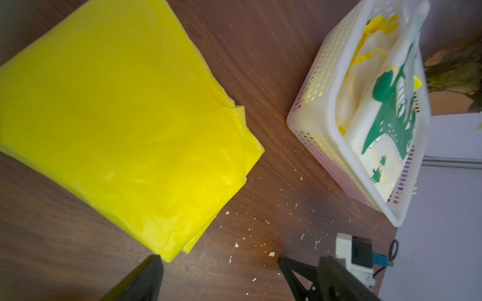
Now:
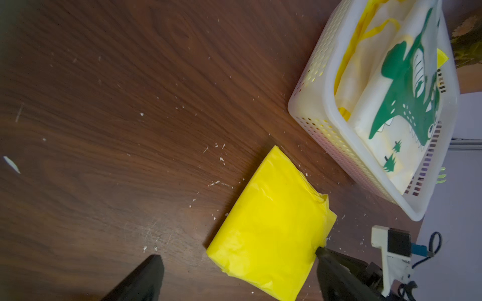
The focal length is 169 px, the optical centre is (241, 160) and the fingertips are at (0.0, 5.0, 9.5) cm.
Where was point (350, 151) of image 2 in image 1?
[343, 164]
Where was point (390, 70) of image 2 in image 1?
[380, 94]
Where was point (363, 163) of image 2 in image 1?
[355, 174]
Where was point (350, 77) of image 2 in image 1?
[344, 97]
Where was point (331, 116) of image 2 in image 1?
[332, 133]
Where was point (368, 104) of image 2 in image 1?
[362, 124]
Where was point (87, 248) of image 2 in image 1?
[84, 241]
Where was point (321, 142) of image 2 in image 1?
[316, 154]
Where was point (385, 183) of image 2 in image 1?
[373, 193]
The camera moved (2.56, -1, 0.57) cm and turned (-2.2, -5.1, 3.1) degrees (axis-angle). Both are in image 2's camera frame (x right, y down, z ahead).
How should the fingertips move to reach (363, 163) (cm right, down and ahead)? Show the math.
In image 1: (355, 174)
Lens distortion: small
Corrected for the turn = (355, 174) rotated by (2.2, 5.1, -3.1) degrees = (379, 161)
Parallax in x = 379 - 363 = 16 px
Pixels from centre = 379 - 241 = 138 px
Depth = (focal length × move right - pixels from centre × move ahead) / parallax = (169 × 2.56 - 138 × 0.57) / 16 = (432.64 - 78.66) / 16 = 353.98 / 16 = 22.1 cm
Right of the camera ≈ 16.1 cm
Down from the camera ≈ 0.3 cm
Offset = (right, down, depth) - fingertips = (16.1, 0.3, 22.1) - (0.0, 5.0, 9.5) = (16.1, -4.7, 12.6) cm
Would closing now pinch that exact spot? no
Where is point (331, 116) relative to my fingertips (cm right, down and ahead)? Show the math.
In image 1: (332, 133)
Lens distortion: small
Corrected for the turn = (332, 133) rotated by (2.2, 5.1, -3.1) degrees = (351, 119)
Parallax in x = 351 - 331 = 20 px
Pixels from centre = 351 - 241 = 110 px
Depth = (focal length × move right - pixels from centre × move ahead) / parallax = (169 × 2.56 - 110 × 0.57) / 20 = (432.64 - 62.7) / 20 = 369.94 / 20 = 18.5 cm
Right of the camera ≈ 10.0 cm
Down from the camera ≈ -4.5 cm
Offset = (right, down, depth) - fingertips = (10.0, -4.5, 18.5) - (0.0, 5.0, 9.5) = (10.0, -9.5, 9.0) cm
Would closing now pinch that exact spot? no
